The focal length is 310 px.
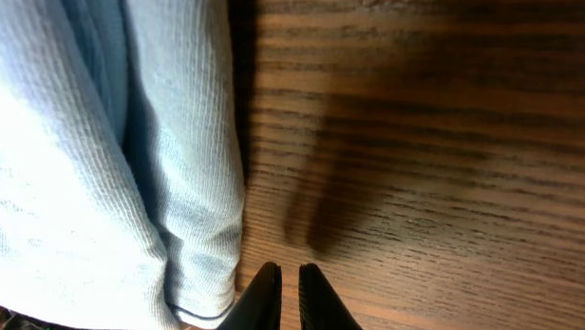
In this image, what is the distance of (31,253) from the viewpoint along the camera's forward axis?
0.10m

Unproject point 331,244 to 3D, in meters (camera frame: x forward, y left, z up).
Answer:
(0.094, -0.012, -0.024)

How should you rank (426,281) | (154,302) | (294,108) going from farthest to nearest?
(154,302), (426,281), (294,108)

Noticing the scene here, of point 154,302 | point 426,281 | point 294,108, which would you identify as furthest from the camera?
point 154,302

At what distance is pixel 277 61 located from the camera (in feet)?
0.20

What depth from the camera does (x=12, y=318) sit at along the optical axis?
0.32 m

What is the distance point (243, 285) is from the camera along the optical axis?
0.14 metres

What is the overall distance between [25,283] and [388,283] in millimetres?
134

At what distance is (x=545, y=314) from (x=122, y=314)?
14.0 centimetres

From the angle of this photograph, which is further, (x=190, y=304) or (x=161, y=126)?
(x=190, y=304)

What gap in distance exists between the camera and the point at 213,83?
6.0cm

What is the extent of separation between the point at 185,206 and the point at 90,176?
0.075 feet

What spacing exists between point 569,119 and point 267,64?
52 mm

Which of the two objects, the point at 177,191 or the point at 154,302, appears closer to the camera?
the point at 177,191

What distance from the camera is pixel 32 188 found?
0.08 meters

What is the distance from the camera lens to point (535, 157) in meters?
0.05

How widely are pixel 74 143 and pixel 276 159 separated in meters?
0.04

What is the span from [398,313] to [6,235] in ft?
0.44

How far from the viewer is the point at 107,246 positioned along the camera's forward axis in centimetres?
9.2

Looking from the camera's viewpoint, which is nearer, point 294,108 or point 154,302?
point 294,108

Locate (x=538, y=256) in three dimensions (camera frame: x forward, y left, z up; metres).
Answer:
(0.068, -0.054, -0.020)

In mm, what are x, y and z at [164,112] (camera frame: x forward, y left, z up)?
(65, 27, 11)

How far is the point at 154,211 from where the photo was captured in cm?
8.5
